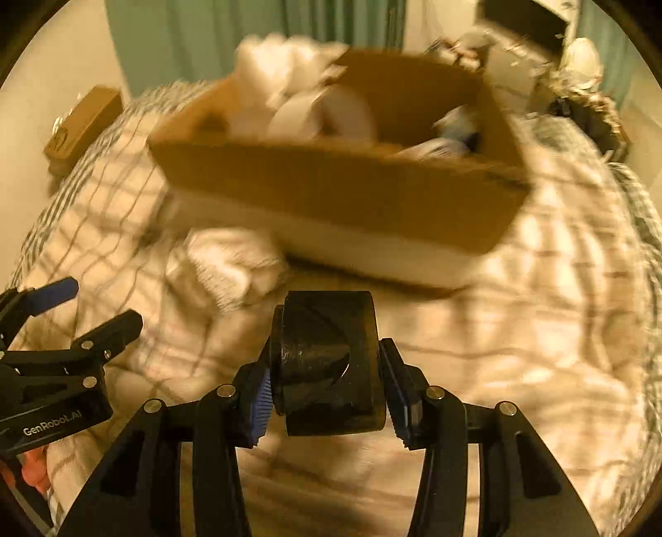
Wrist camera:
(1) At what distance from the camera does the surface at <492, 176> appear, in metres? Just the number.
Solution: 0.074
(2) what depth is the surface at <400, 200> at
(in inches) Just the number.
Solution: 3.9
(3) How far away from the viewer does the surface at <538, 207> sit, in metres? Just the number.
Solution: 0.177
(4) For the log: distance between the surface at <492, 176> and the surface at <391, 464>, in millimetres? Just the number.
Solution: 141
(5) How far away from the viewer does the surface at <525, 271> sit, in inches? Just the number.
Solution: 6.3
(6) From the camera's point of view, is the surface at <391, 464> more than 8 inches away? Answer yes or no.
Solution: No
